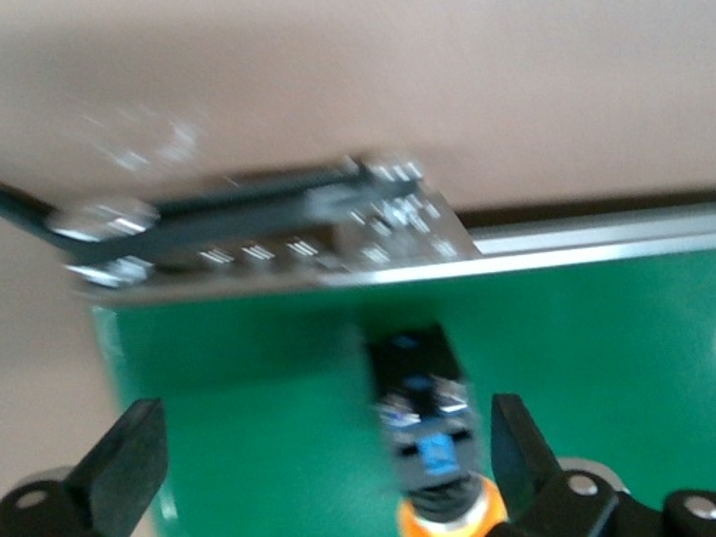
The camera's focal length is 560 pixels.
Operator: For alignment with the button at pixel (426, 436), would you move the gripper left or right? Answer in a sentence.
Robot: To bring the tool in line with the button at pixel (426, 436), nudge it right.
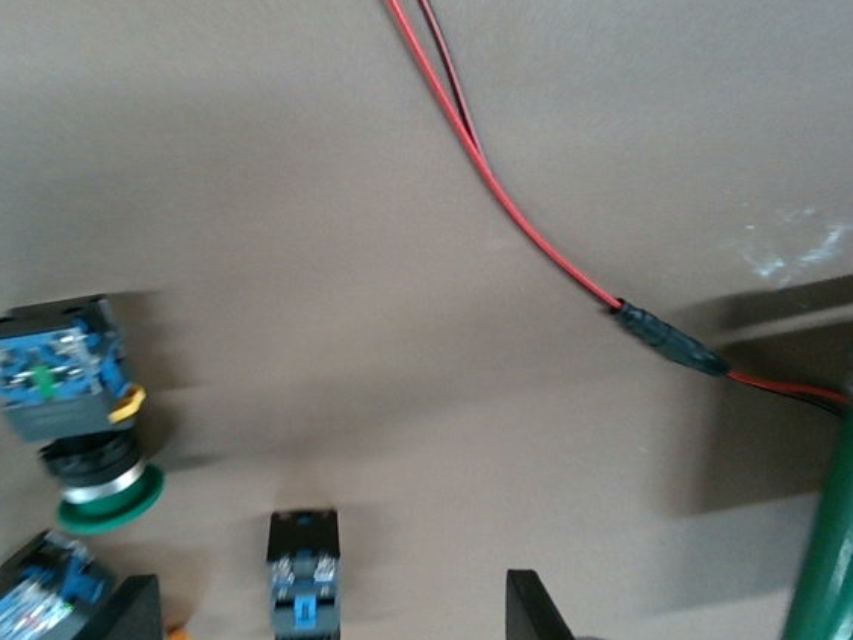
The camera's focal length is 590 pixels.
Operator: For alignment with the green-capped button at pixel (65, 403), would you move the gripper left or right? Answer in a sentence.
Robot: To bring the tool in line with the green-capped button at pixel (65, 403), nudge it left.
